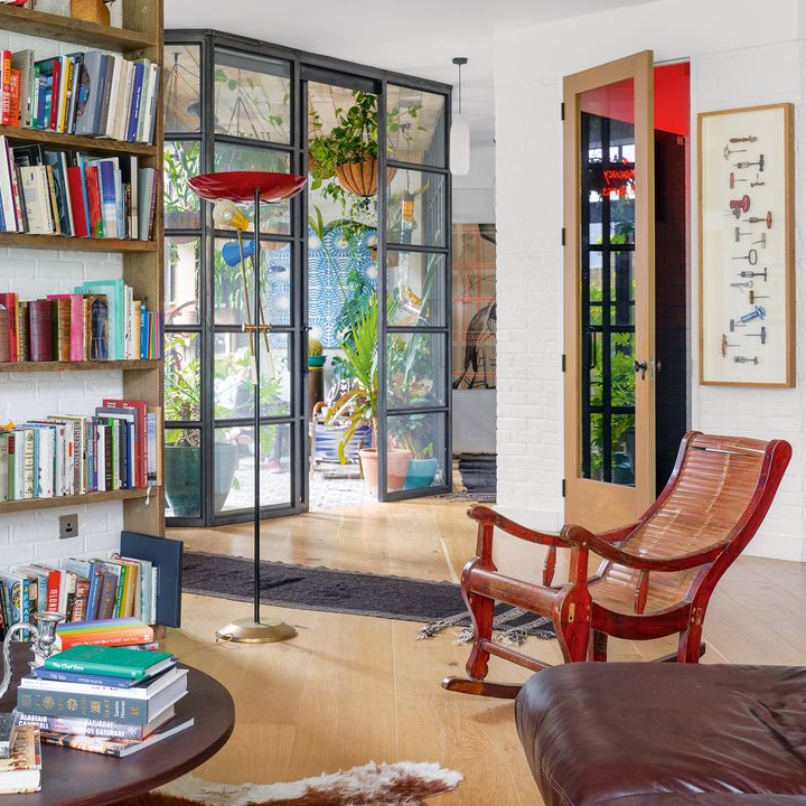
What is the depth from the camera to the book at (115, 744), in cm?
197.5
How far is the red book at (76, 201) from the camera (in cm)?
391.4
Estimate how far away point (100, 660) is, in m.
2.086
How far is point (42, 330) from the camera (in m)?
3.832
